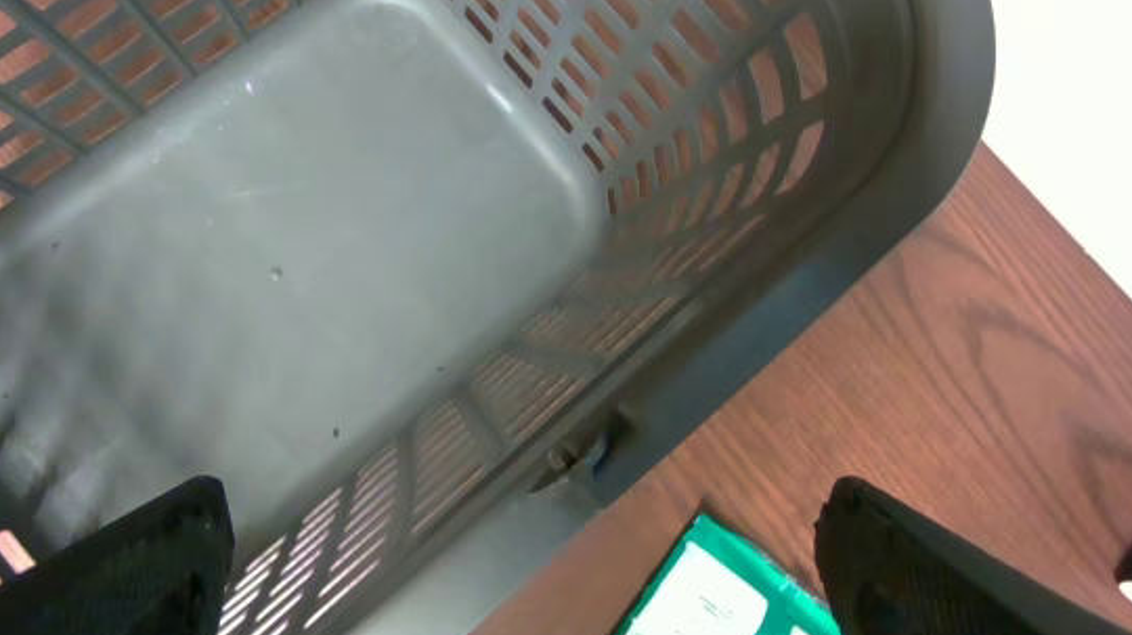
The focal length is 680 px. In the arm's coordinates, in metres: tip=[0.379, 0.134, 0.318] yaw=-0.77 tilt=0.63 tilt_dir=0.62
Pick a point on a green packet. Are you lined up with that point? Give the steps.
Green packet: pixel (720, 600)
Where the gripper would land if lowered vertically: (450, 415)
Offset right in the image ≈ 0.164 m
Offset up in the image ≈ -0.109 m
Image right, in the arm's axes = (cos(yaw), sin(yaw)) = (cos(-0.77), sin(-0.77)) = (0.718, -0.696)
Image up, in the arm's axes = (-sin(yaw), cos(yaw)) = (0.696, 0.718)
Move = offset right * image right + offset up * image up = 0.164 * (0.718, -0.696) + (-0.109) * (0.696, 0.718) = (0.042, -0.192) m
Target = tip + move = (0.379, 0.134) + (0.042, -0.192) = (0.421, -0.058) m
Length of the move = sqrt(0.042^2 + (-0.192)^2) = 0.197 m
Lined up (within 0.02 m)? 0.197 >= 0.02, so no
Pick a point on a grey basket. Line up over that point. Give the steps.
Grey basket: pixel (543, 101)
Where the gripper would land if lowered vertically: (450, 415)
Offset right in the image ≈ 0.053 m
Offset up in the image ≈ 0.194 m
Image right, in the arm's axes = (cos(yaw), sin(yaw)) = (cos(-0.77), sin(-0.77)) = (0.718, -0.696)
Image up, in the arm's axes = (-sin(yaw), cos(yaw)) = (0.696, 0.718)
Move = offset right * image right + offset up * image up = 0.053 * (0.718, -0.696) + 0.194 * (0.696, 0.718) = (0.173, 0.102) m
Target = tip + move = (0.379, 0.134) + (0.173, 0.102) = (0.552, 0.236) m
Length of the move = sqrt(0.173^2 + 0.102^2) = 0.201 m
Lined up before the move (within 0.02 m)? 0.201 >= 0.02, so no
